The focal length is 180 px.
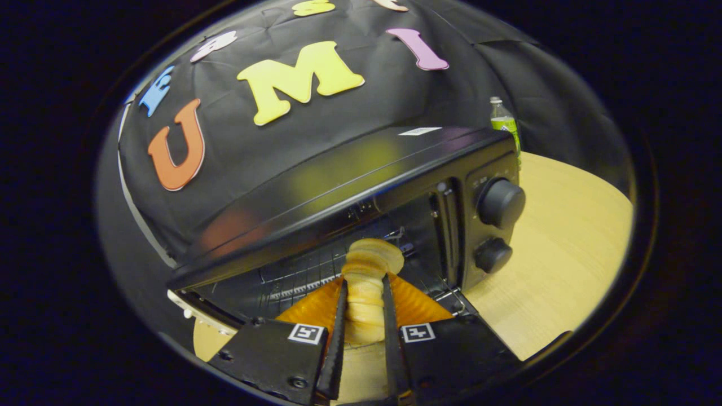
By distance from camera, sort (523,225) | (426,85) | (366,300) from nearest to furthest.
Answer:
(366,300), (523,225), (426,85)

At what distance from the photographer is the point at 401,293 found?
0.107 meters

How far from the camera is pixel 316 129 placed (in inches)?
17.13

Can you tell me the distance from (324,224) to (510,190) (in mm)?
113

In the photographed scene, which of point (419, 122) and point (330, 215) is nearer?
point (330, 215)

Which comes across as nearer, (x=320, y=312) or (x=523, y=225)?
(x=320, y=312)

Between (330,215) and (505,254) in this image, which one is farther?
(505,254)

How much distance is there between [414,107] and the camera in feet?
1.539

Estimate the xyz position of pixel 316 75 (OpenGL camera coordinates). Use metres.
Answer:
(-0.145, 0.460, -0.387)

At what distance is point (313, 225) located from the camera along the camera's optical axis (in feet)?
0.262

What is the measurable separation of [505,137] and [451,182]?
6.1 cm

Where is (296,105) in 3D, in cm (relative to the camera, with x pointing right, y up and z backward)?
(-19.1, 33.1, -40.5)

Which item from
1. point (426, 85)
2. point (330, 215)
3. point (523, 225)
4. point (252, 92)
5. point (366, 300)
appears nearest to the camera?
point (330, 215)

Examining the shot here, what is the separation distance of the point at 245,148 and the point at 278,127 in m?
0.114

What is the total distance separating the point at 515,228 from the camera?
0.689 ft

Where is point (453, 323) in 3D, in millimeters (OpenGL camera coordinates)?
(40, -59, -62)

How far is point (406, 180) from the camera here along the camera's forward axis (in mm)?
81

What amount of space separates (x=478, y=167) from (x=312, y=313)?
13.3cm

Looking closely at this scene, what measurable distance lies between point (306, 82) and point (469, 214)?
56.7 centimetres

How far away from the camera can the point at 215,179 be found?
400 mm

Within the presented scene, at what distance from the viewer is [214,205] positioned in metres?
0.419

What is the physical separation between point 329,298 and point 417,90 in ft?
2.089

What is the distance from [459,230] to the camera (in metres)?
0.112
